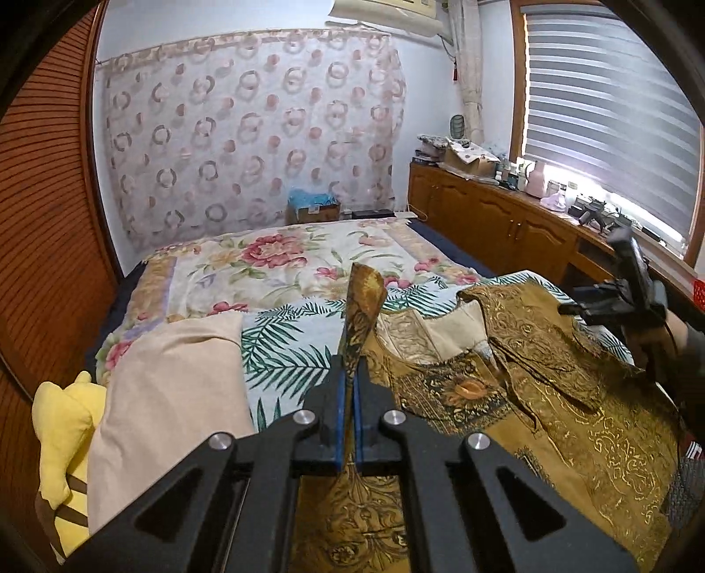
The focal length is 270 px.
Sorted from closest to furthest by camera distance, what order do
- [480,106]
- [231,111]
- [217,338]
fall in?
[217,338]
[231,111]
[480,106]

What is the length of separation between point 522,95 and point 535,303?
190.3 cm

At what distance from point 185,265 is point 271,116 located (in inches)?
48.97

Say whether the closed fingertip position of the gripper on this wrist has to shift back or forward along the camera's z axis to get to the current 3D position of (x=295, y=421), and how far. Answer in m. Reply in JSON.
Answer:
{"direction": "back", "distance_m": 0.061}

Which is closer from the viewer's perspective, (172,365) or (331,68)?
(172,365)

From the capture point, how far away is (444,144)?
5.474 ft

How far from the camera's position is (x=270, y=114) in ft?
4.97

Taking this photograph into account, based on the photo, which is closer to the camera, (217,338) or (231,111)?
(217,338)

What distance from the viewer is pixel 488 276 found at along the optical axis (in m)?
0.97

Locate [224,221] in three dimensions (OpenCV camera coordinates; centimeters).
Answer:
(-91.9, -51.3, 178.6)

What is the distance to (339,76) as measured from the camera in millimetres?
1495

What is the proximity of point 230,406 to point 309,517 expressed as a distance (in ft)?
0.36

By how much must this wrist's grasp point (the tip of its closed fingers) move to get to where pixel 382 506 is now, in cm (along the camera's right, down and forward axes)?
(2.3, 11.7, 1.6)

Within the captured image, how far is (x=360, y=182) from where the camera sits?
78.85 inches

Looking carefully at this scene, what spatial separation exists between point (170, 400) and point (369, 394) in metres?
0.19

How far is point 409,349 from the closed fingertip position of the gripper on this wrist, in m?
0.17

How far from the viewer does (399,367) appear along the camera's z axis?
0.27 meters

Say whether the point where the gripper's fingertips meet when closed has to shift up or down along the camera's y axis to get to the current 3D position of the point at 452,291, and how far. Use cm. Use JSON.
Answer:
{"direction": "up", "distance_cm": 3.6}

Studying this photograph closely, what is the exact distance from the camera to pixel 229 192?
169.1 centimetres

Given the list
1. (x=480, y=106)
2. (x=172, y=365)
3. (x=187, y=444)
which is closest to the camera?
(x=187, y=444)

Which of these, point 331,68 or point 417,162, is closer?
point 331,68

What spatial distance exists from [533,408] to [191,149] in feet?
6.75

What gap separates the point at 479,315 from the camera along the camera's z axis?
12.93 inches

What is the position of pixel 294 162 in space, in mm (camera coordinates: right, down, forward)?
(-404, -934, 1767)

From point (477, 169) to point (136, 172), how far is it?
91.99 inches

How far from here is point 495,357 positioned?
26.1 cm

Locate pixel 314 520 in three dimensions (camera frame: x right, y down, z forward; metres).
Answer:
(-0.025, 0.157, 0.135)
